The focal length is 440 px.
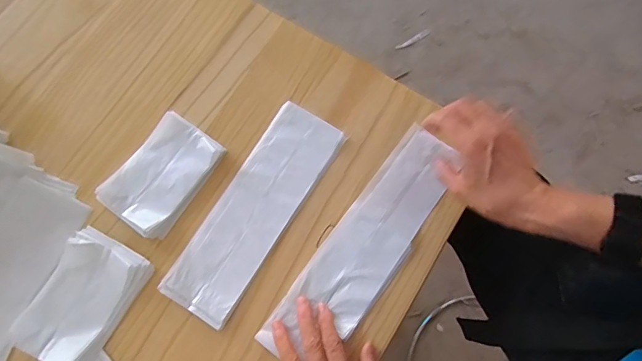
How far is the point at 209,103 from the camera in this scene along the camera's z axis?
1.732 ft

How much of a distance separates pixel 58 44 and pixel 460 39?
33.99 inches

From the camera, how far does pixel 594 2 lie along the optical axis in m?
1.138

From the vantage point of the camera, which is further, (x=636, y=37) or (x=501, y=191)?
(x=636, y=37)

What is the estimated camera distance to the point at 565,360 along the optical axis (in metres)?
0.452

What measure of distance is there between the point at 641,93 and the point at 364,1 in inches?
27.28

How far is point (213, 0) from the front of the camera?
21.93 inches

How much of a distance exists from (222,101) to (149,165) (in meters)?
0.113

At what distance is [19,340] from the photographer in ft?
1.435

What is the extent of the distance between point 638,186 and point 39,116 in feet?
3.809

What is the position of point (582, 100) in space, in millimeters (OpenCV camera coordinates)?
(608, -187, 1013)

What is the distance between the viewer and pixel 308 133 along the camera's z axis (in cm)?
50.8

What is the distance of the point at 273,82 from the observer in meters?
0.524

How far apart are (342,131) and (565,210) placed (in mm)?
245

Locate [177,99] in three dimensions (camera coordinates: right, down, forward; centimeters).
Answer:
(-17.5, -9.9, 53.4)

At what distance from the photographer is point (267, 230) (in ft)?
1.606

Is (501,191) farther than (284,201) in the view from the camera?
No

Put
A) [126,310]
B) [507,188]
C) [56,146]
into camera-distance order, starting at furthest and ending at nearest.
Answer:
[56,146]
[126,310]
[507,188]

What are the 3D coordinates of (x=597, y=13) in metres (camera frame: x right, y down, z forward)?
(0.733, -0.443, 1.154)

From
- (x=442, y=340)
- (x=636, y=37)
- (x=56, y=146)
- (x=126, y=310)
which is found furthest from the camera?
(x=636, y=37)

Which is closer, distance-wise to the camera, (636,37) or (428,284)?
(428,284)

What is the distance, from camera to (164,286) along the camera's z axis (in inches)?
18.10

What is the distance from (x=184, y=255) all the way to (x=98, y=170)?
148 mm
